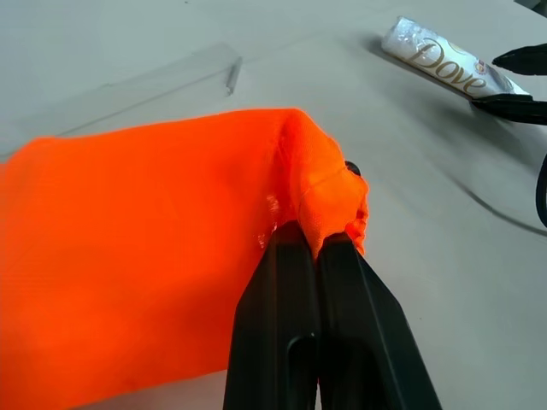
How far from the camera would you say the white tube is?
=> 12.7 inches
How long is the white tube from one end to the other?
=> 4.8 inches
